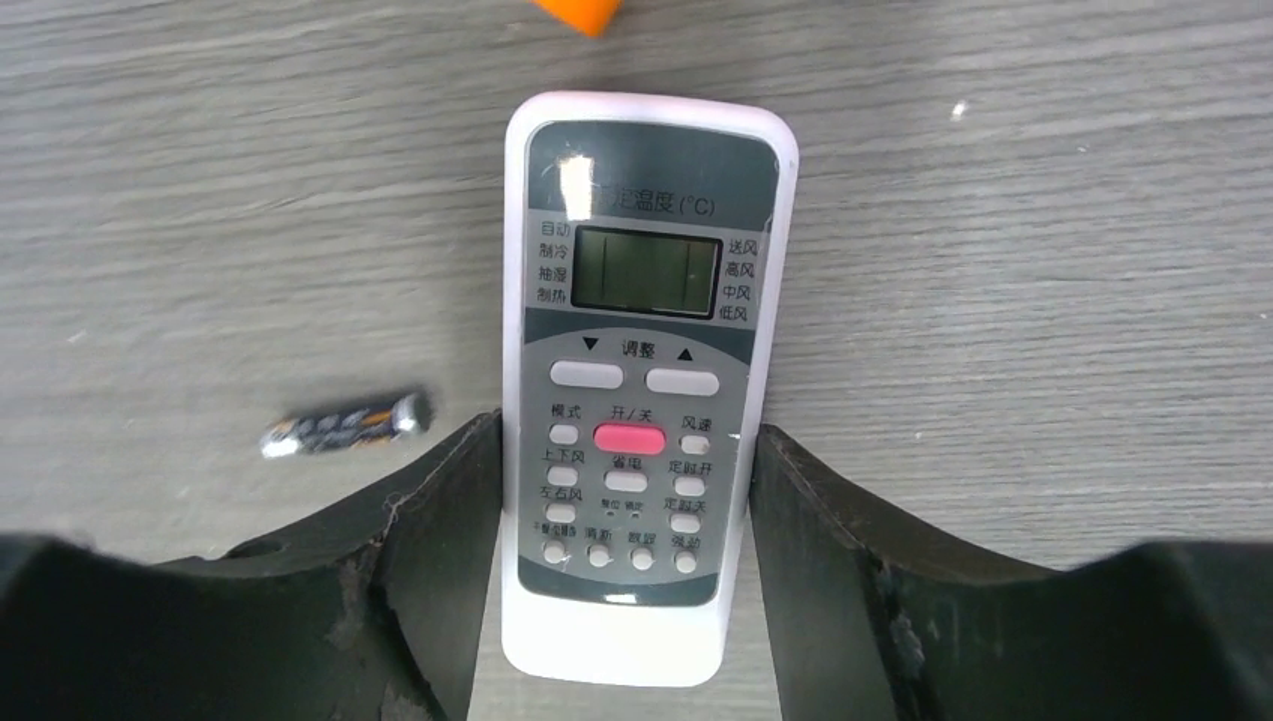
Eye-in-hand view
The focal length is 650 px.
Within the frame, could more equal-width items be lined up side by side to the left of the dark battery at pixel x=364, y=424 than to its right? no
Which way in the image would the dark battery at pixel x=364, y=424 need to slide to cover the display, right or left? right
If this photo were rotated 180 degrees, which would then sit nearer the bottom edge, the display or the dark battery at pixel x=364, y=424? the display
